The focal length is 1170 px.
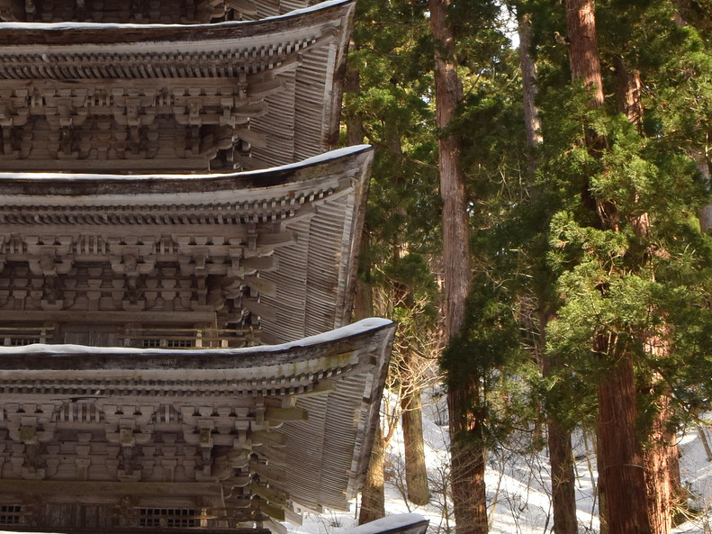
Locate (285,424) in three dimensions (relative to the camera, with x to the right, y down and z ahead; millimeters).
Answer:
(-597, 1287, 9798)

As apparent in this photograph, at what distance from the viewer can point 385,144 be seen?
2343 centimetres

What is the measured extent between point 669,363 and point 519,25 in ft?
27.8

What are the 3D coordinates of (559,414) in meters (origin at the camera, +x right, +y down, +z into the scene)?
(2.31, 1.69, 14.52)

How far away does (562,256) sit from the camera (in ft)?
48.3

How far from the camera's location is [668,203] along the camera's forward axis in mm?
14815

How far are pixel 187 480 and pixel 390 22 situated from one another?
42.9 feet

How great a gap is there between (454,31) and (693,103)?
5.50 meters

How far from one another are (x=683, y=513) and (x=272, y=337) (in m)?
12.5

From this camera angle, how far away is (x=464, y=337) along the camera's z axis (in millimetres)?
15863

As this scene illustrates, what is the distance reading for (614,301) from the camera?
45.8ft

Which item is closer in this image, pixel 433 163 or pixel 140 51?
pixel 140 51

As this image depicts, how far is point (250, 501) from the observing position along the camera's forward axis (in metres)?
10.5

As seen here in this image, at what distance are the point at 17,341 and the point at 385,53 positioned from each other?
1303 centimetres

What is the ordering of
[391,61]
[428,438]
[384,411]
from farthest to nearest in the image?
[428,438], [384,411], [391,61]

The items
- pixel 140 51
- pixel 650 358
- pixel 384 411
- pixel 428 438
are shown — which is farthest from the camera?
pixel 428 438

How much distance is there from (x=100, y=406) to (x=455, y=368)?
7584mm

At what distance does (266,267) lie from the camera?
1021cm

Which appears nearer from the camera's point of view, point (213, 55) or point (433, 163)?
point (213, 55)

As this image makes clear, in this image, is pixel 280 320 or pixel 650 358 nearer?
pixel 280 320

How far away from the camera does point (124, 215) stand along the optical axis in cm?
927

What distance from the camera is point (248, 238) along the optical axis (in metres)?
9.74

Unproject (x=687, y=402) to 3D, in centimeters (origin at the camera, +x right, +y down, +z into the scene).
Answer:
(374, 152, 1460)
